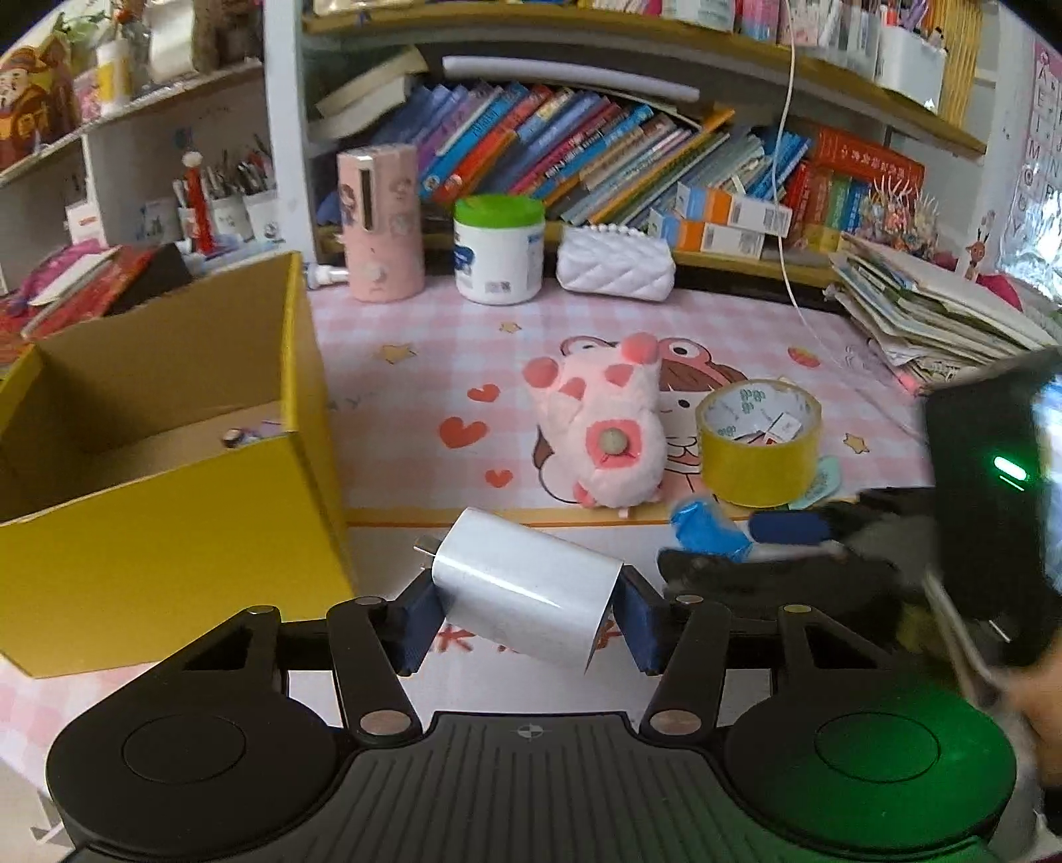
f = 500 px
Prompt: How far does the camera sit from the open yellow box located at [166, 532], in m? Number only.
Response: 0.152

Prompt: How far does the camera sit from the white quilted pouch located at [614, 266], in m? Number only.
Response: 0.491

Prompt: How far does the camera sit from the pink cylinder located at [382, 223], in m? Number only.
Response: 0.442

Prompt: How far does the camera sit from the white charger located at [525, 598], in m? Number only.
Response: 0.126

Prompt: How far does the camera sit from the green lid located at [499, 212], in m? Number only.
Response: 0.444

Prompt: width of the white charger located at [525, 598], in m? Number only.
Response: 0.049

